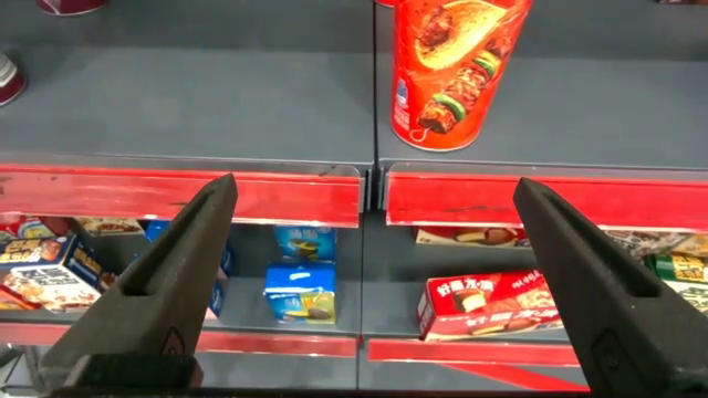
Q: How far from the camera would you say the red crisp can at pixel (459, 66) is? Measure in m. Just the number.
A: 0.20
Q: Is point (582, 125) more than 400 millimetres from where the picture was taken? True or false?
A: false
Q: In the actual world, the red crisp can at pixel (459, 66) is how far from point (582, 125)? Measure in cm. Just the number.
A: 12
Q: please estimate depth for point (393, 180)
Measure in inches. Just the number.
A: 9
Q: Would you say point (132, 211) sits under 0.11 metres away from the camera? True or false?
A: false
